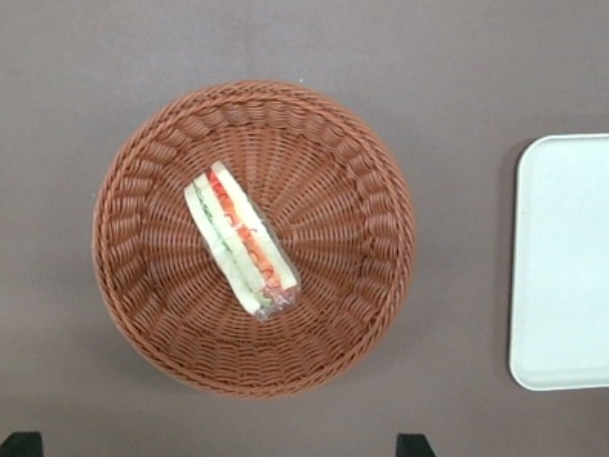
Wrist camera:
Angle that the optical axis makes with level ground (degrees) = 80
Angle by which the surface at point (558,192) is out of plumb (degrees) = 89
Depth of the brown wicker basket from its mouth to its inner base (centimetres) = 4
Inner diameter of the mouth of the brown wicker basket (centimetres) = 27
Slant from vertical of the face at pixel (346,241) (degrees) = 89
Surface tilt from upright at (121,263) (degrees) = 30
